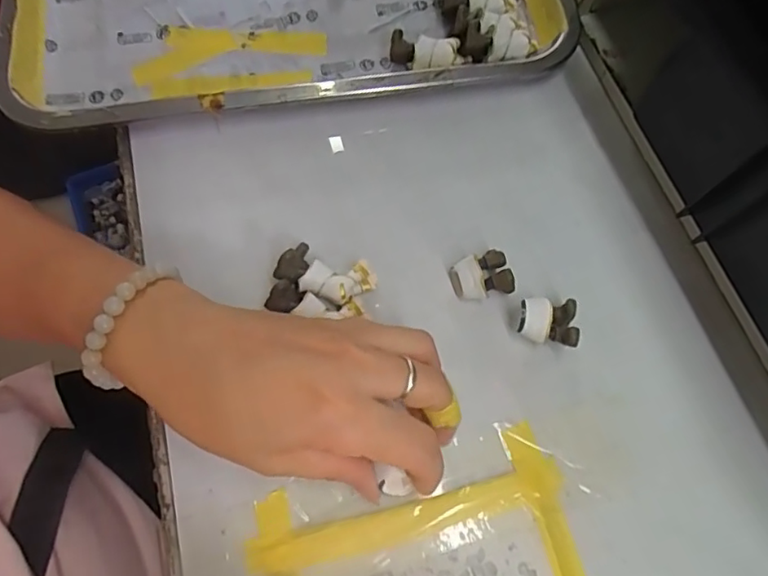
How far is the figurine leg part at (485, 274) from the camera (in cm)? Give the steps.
Endpoints: (452, 287), (511, 269)
Physical span ≈ 3.2 cm
Span in the image = √((511 - 452)² + (287 - 269)²) = 62 px
Focal length ≈ 560 px
Distance from the camera = focal length × physical span / span in the image = 560 × 3.2 / 62 = 28.9 cm
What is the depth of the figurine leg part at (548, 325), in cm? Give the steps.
Endpoints: (515, 330), (580, 330)
Physical span ≈ 3.2 cm
Span in the image = 580 - 515 = 65 px
Distance from the camera = focal length × physical span / span in the image = 560 × 3.2 / 65 = 27.6 cm
